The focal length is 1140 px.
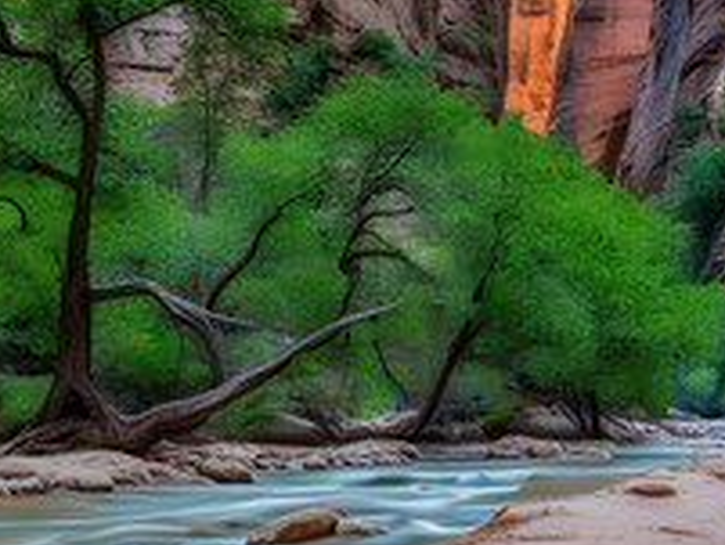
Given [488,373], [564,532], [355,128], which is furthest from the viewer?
[488,373]

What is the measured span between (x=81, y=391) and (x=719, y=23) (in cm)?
4909

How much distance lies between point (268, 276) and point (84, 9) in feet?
28.6

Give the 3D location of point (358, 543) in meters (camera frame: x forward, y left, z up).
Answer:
(8.31, 0.05, -1.95)

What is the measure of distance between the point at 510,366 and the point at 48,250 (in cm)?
1301

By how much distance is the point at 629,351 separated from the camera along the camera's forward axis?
28.1m

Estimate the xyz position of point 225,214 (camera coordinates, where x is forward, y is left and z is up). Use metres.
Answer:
(23.08, 2.85, 1.18)

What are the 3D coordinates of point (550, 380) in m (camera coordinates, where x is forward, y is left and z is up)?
(28.39, -4.41, -2.61)

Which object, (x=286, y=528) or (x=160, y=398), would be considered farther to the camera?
(x=160, y=398)

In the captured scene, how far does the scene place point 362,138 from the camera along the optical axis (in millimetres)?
22622

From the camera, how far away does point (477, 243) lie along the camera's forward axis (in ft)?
78.2

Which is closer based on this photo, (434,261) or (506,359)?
(434,261)

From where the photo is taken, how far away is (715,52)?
5836 cm

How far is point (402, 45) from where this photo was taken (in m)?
44.5

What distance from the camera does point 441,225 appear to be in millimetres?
23296

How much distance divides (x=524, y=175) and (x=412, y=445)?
6121 mm

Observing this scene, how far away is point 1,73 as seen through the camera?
56.5 ft

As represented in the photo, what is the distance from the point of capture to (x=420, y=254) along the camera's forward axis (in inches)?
950

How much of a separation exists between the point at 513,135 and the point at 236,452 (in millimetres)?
9909

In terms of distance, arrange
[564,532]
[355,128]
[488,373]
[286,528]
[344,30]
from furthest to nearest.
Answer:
[344,30] > [488,373] > [355,128] > [286,528] > [564,532]

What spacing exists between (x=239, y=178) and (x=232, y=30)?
21.7ft

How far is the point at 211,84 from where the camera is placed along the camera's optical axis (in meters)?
25.8
